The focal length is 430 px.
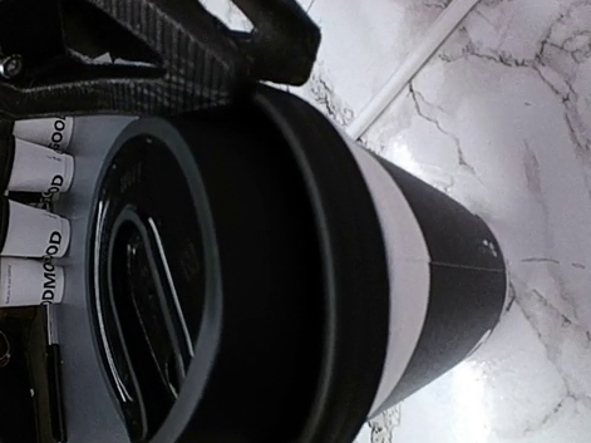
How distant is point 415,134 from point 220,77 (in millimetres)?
135

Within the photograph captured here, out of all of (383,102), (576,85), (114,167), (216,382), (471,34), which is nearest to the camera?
(216,382)

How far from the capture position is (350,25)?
0.220 metres

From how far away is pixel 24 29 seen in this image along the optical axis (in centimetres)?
8.3

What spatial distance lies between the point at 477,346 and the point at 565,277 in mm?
40

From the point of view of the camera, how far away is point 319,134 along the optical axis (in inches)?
2.71

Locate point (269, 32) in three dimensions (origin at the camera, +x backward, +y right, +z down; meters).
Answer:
(-0.087, -0.005, -0.041)

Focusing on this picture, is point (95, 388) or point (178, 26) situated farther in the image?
point (95, 388)

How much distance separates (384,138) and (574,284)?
4.16 inches

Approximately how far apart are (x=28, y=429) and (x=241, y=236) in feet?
3.536

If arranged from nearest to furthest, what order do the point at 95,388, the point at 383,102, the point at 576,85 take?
1. the point at 576,85
2. the point at 383,102
3. the point at 95,388

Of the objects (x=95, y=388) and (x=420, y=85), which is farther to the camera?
(x=95, y=388)

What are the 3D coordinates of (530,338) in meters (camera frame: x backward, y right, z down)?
(-0.137, 0.086, 0.040)

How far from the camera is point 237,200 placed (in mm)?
63

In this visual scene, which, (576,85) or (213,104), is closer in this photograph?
(213,104)

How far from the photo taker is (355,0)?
218mm

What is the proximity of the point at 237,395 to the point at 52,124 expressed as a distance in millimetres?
709

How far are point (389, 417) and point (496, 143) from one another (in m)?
0.122

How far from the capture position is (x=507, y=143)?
6.03 inches

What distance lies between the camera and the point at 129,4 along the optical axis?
6.3 cm

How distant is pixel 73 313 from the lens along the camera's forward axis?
0.530 meters

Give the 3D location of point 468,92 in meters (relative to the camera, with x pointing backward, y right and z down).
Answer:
(-0.167, 0.073, -0.054)

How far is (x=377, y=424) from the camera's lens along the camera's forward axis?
17.8 centimetres
